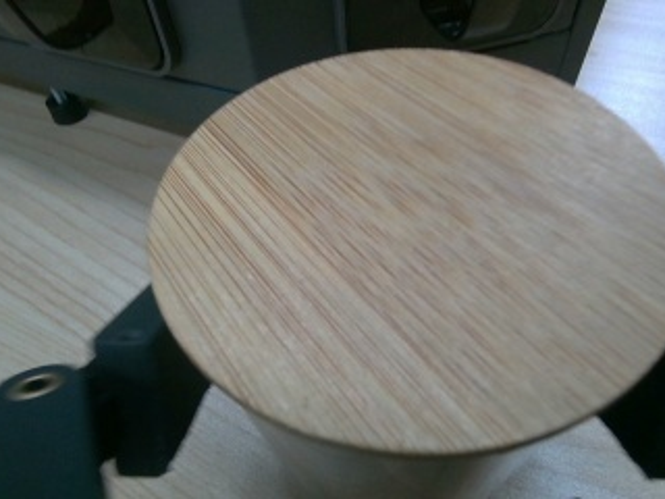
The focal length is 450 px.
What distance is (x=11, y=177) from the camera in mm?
202

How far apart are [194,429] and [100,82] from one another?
152 mm

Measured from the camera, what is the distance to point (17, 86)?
251mm

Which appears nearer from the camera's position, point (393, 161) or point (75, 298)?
point (393, 161)

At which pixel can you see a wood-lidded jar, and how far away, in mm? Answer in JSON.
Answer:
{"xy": [416, 250], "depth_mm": 57}

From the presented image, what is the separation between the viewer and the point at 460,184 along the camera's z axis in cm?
6.2

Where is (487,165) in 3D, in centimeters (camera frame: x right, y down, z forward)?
(2.2, -1.2, 6.4)

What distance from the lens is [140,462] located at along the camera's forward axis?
72 mm

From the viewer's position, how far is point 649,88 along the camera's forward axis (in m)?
0.207

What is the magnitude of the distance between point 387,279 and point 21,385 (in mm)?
51

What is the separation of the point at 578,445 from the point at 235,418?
0.093m

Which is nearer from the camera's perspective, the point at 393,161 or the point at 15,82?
the point at 393,161

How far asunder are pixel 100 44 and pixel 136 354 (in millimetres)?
141

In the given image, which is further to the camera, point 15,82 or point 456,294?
point 15,82

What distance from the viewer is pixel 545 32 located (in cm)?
16.9

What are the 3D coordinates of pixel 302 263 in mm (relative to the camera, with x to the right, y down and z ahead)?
(-4, 2, 57)

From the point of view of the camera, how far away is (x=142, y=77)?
177mm

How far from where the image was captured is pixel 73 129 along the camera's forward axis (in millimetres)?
219
